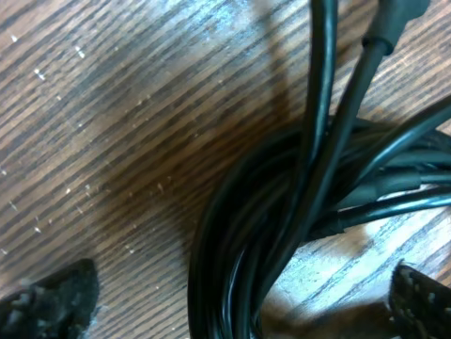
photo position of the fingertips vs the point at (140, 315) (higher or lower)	higher
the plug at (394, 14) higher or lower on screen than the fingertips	higher
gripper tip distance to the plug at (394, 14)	0.081 m
